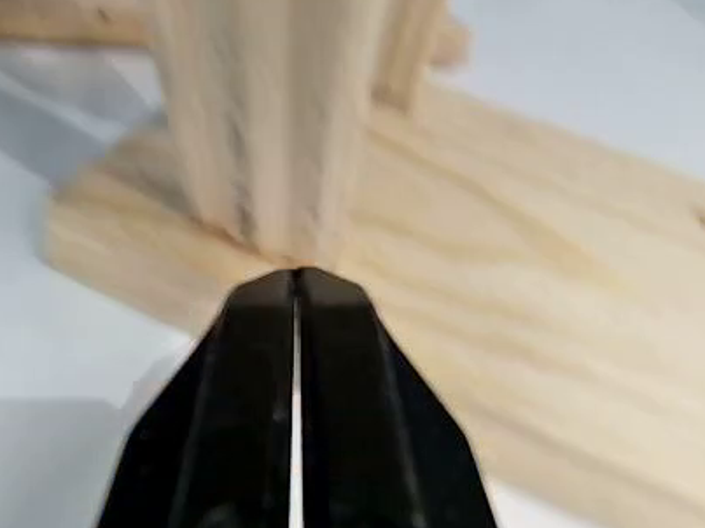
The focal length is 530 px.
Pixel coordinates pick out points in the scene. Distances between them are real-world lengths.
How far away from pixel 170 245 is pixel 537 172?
0.125 meters

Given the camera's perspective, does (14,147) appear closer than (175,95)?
No

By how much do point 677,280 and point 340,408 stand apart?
14.1cm

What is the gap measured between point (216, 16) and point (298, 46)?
0.59 inches

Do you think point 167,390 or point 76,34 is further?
point 76,34

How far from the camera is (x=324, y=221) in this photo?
0.126 meters

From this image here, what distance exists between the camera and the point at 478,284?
14.3 centimetres

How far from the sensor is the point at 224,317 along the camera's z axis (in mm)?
74

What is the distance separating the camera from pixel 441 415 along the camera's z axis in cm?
6.7

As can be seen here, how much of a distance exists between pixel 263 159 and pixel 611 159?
147mm

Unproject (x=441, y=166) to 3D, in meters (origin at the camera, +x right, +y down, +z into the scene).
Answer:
(0.028, -0.031, 0.176)

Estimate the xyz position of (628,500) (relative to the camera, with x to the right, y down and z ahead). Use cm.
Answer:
(6.0, 5.2, 12.7)

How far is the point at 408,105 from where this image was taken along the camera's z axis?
19.4cm

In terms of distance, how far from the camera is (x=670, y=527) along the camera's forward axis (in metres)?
0.128

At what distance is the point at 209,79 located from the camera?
100 millimetres

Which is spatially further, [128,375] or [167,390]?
[128,375]

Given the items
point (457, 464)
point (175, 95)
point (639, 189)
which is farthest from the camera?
point (639, 189)

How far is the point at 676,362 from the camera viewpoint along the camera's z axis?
0.477ft

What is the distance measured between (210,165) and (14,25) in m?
0.133

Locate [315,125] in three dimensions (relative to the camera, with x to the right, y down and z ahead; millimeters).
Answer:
(-7, -27, 102)

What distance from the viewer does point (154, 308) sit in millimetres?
134

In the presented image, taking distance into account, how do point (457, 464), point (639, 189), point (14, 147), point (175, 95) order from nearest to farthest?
point (457, 464) < point (175, 95) < point (14, 147) < point (639, 189)

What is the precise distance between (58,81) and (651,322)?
20.4 cm
